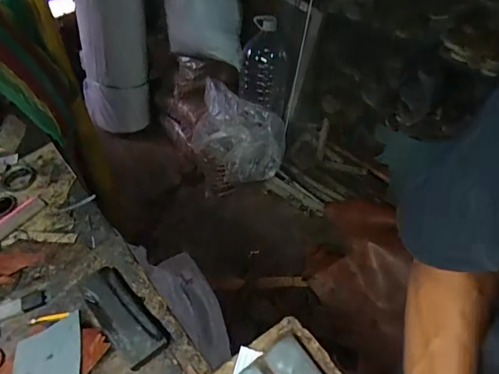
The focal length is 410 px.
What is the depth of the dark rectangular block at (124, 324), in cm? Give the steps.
Edge pixels: (89, 274), (153, 357)
True size ≈ 13.6 cm
Size in the image = √((153 − 89)² + (357 − 274)²) = 105 px
Depth = focal length × true size ÷ size in the image = 410 × 13.6 ÷ 105 = 53.1 cm
